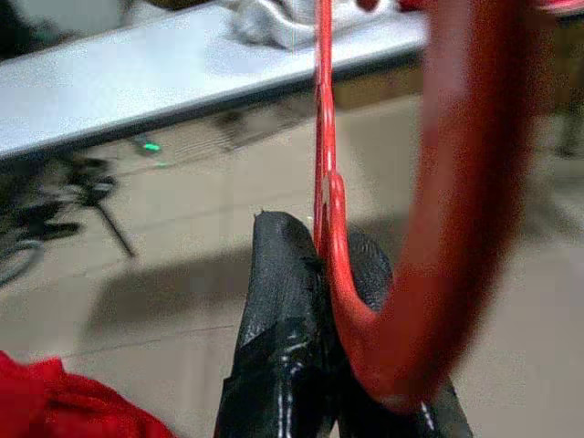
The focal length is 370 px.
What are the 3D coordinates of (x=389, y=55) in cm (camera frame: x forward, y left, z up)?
(34.1, -8.9, 15.2)

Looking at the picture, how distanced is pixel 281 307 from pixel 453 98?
4.0 centimetres

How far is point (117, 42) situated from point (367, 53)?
68.2 centimetres

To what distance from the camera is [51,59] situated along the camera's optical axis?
32.93 inches

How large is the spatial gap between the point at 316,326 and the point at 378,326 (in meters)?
0.010

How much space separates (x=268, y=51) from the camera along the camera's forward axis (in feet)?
1.466

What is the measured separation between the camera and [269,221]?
8.4cm

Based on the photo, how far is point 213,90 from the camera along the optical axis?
396 mm

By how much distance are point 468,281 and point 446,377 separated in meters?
0.017

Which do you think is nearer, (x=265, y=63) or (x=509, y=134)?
(x=509, y=134)

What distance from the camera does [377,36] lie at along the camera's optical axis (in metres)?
0.384

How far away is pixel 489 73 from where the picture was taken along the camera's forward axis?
0.143 ft

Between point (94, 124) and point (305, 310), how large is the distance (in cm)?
45.0

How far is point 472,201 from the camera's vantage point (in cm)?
4.6

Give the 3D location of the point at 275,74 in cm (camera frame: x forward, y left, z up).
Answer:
(37.9, 1.9, 14.9)

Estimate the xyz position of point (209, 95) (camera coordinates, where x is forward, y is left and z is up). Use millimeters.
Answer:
(389, 89, 131)

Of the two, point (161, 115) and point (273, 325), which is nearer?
point (273, 325)

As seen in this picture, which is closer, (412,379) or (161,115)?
(412,379)

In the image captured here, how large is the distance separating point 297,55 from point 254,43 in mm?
124

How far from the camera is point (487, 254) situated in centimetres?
4.7

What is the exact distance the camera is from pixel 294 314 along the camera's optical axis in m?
0.060
